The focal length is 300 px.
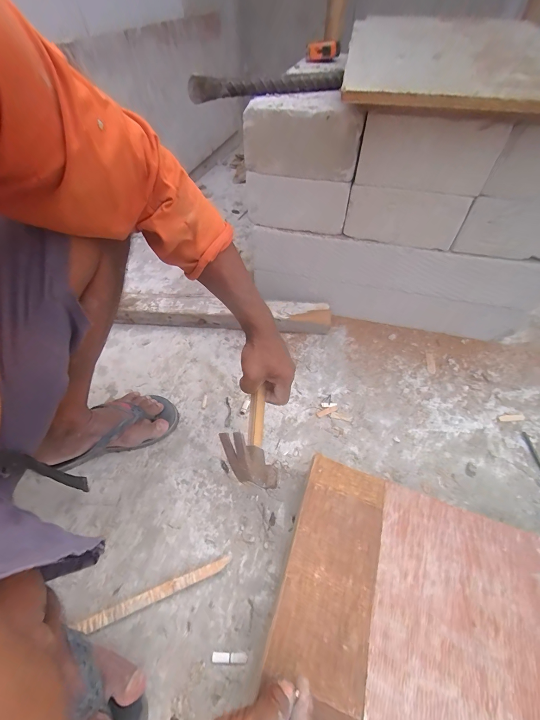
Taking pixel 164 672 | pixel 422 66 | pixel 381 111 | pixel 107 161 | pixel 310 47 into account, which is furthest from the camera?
pixel 310 47

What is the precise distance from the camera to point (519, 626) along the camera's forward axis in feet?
1.082

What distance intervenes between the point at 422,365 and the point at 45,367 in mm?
659

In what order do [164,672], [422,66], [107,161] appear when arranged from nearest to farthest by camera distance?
[107,161] → [164,672] → [422,66]

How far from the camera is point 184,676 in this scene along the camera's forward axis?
35.3 cm

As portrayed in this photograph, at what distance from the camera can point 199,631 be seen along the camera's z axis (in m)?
0.376

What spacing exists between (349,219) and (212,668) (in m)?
0.708

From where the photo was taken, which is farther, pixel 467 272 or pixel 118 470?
pixel 467 272

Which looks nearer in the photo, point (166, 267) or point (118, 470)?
point (118, 470)

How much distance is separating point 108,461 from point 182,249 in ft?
1.285

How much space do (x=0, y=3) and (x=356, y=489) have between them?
1.732ft

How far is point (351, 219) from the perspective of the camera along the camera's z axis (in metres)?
0.564

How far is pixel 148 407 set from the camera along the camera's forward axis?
537 mm

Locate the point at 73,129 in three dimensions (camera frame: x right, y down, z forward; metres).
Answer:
(-0.141, -0.166, 0.213)

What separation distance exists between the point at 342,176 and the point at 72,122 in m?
0.430

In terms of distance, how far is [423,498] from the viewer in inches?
15.98

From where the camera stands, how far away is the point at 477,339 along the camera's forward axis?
26.77 inches

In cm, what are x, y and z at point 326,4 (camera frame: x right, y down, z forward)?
(23.2, -145.1, 120.8)

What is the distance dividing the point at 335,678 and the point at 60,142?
20.79 inches

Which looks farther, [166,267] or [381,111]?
[166,267]

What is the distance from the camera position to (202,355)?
26.22 inches

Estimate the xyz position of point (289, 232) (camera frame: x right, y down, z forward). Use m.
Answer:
(0.040, -0.263, 0.612)

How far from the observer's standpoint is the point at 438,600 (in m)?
0.340
